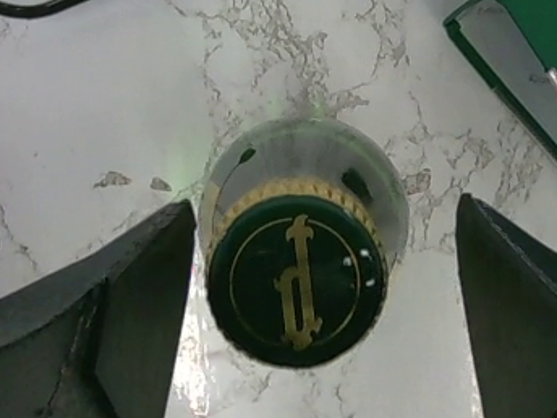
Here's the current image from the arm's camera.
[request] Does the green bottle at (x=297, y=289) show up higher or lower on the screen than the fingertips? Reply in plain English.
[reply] In the image, the green bottle at (x=297, y=289) appears lower than the fingertips.
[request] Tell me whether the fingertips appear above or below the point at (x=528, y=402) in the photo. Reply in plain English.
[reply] In the photo, the fingertips are above the point at (x=528, y=402).
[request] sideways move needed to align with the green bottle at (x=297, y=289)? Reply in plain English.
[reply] To be in line with the green bottle at (x=297, y=289), the fingertips should slide 0.003 m left.
